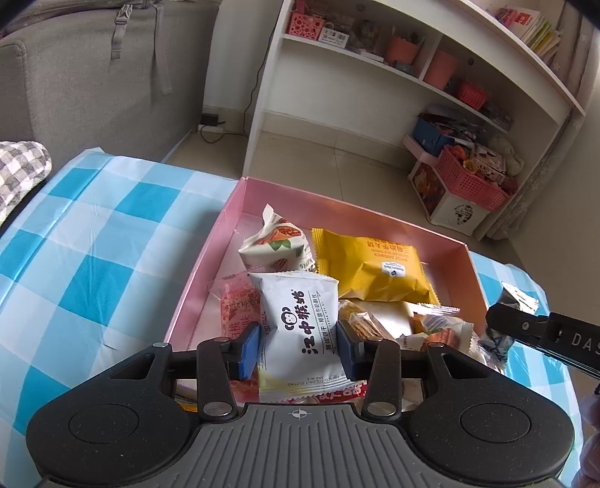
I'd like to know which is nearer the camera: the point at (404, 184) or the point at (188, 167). the point at (188, 167)
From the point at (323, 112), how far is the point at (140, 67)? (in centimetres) approx. 82.6 centimetres
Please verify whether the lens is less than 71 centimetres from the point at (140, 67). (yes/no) yes
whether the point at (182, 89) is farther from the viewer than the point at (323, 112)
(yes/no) no
